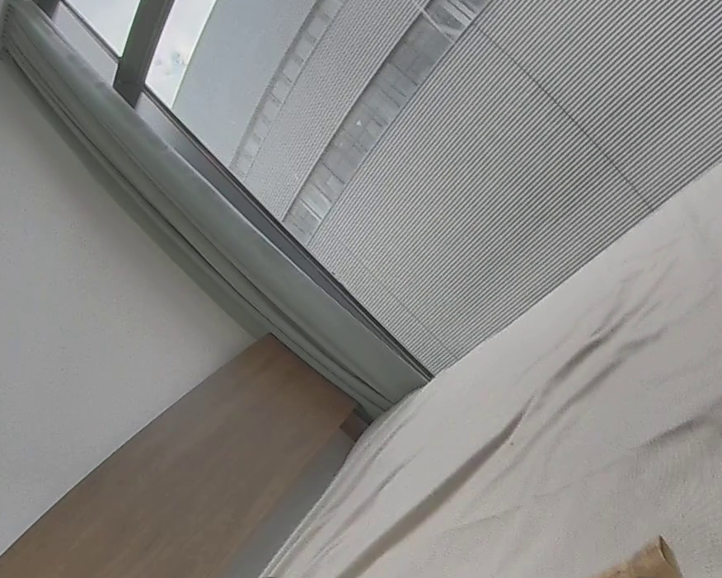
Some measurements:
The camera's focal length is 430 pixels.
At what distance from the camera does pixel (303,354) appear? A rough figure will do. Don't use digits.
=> one hundred forty centimetres
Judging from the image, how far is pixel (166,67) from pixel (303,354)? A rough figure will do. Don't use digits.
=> one hundred nineteen centimetres
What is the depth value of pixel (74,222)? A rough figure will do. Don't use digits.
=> one hundred forty-four centimetres
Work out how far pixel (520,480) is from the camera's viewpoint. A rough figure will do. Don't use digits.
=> thirty-five centimetres
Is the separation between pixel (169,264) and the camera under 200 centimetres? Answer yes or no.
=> yes
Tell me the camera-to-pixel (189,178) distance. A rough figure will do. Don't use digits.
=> one hundred thirty-seven centimetres
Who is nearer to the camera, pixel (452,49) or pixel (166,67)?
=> pixel (452,49)
